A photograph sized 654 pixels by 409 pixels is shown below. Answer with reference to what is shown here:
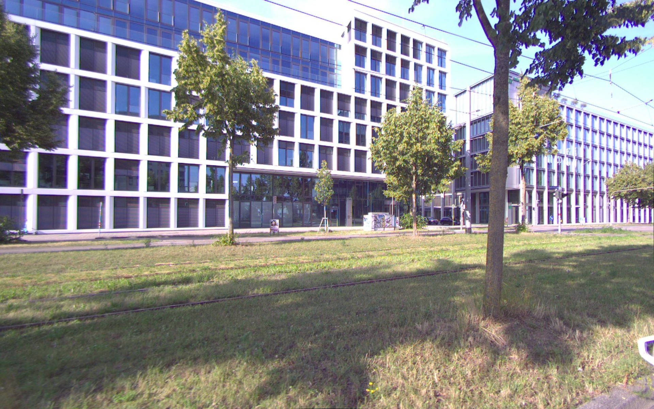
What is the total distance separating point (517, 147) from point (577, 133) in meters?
71.3

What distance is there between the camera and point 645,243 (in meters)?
14.2

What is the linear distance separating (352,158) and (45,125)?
3251cm

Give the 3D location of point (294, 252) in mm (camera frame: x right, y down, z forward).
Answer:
(-1216, 1509, 11684)

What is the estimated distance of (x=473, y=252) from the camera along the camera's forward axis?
10.8 m

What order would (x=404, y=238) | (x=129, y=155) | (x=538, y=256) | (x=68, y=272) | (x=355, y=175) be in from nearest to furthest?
(x=68, y=272)
(x=538, y=256)
(x=404, y=238)
(x=129, y=155)
(x=355, y=175)

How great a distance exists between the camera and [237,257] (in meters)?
10.1

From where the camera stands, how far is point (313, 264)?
28.4ft

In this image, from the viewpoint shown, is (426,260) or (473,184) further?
(473,184)

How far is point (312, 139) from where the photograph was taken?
41.4m

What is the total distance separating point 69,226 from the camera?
2931 cm

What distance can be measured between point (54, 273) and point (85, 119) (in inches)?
1151

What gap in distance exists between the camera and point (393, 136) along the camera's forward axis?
17.5m

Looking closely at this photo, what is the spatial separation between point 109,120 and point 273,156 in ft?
52.5

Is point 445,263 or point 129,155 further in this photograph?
point 129,155

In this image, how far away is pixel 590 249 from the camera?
12.4 m

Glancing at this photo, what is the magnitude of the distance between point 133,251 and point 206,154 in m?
26.4

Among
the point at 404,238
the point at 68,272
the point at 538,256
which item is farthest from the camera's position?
the point at 404,238

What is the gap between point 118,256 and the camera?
33.1 ft

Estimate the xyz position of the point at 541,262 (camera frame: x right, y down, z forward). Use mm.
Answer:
(5780, 1466, 9141)

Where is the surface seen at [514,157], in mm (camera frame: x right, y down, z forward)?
(13551, -3455, 24632)

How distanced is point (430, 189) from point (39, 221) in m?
31.9

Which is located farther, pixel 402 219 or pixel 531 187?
pixel 531 187
